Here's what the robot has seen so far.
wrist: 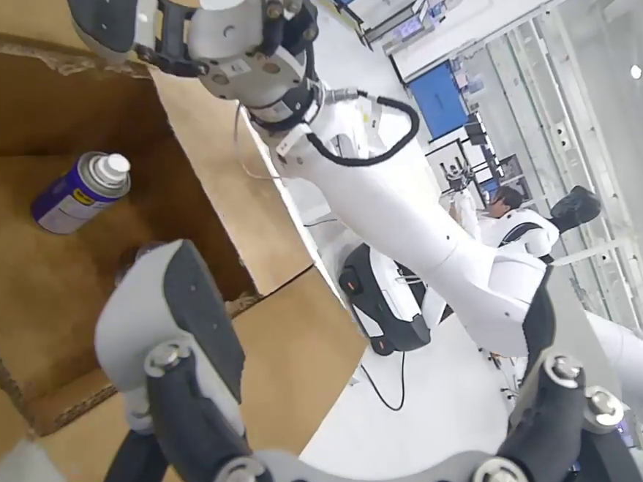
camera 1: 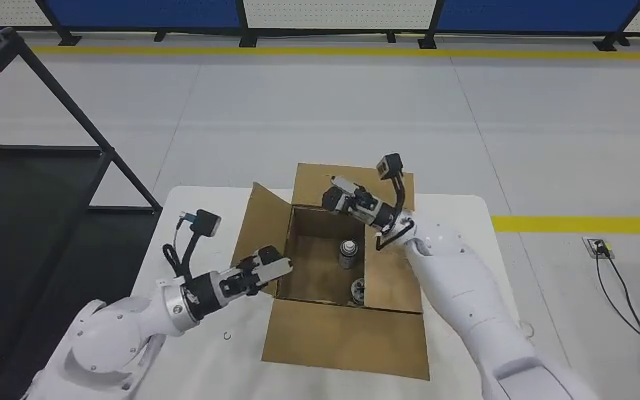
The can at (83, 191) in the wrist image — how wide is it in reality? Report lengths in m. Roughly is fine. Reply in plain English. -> Somewhere near 0.04 m.
